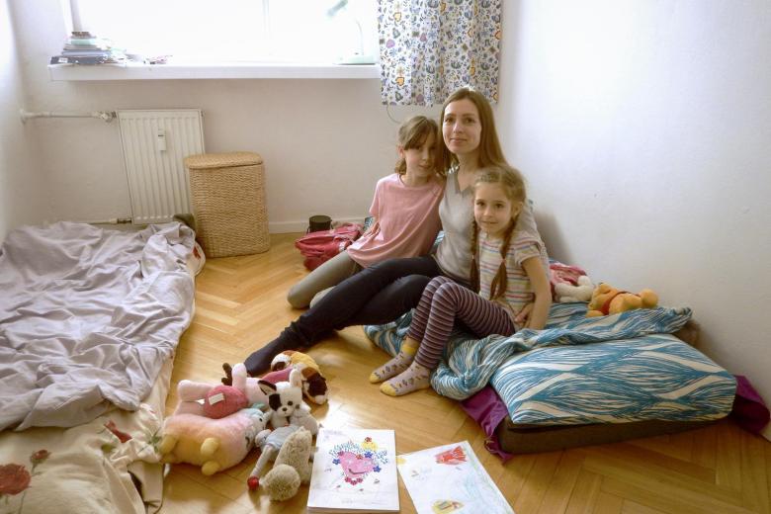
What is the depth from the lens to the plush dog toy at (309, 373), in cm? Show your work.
Opposite edges: (274, 357), (327, 400)
Physical span parallel to the image plane ~ 21.3 cm
Span in pixels = sqrt((327 - 274)**2 + (400 - 357)**2) = 68 px
Focal length ~ 550 px
Distance = focal length * physical span / span in pixels = 550 * 21.3 / 68 = 172.3 cm
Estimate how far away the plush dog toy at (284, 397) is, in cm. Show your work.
Opposite edges: (293, 368), (314, 435)
Physical span parallel to the image plane ~ 19.9 cm
Span in pixels = sqrt((314 - 293)**2 + (435 - 368)**2) = 70 px
Distance = focal length * physical span / span in pixels = 550 * 19.9 / 70 = 156.4 cm
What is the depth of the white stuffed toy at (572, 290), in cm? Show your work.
Opposite edges: (554, 288), (595, 288)
Physical span parallel to the image plane ~ 15.1 cm
Span in pixels = 595 - 554 = 41 px
Distance = focal length * physical span / span in pixels = 550 * 15.1 / 41 = 202.6 cm
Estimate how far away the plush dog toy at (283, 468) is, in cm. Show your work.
Opposite edges: (282, 427), (282, 501)
Physical span parallel to the image plane ~ 18.6 cm
Span in pixels = 501 - 427 = 74 px
Distance = focal length * physical span / span in pixels = 550 * 18.6 / 74 = 138.2 cm
